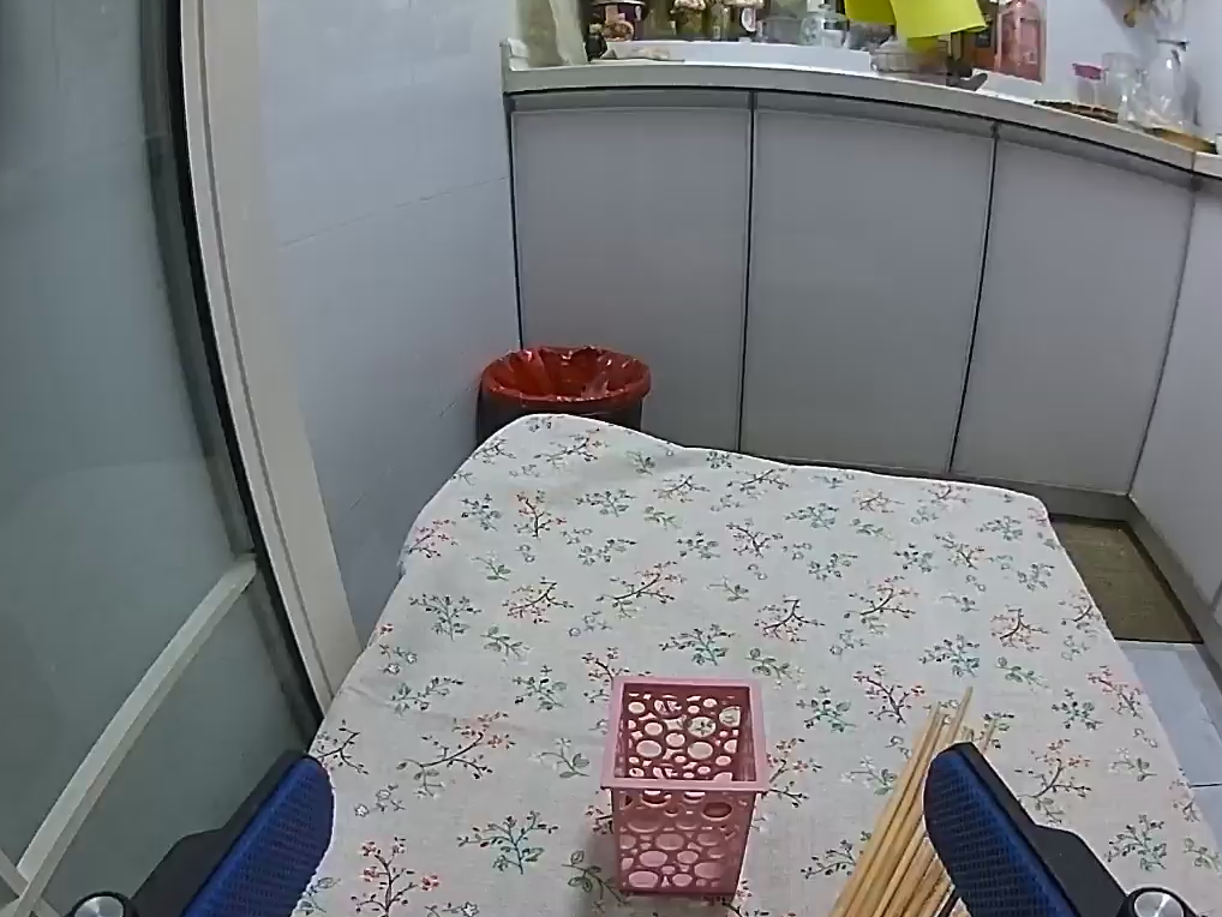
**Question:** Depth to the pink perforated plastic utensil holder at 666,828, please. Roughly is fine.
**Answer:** Approximately 14 in.

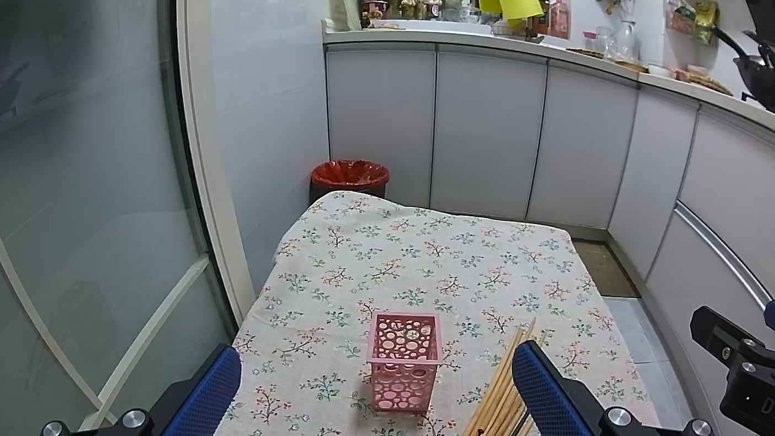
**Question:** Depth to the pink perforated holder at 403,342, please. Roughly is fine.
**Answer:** Approximately 16 in.

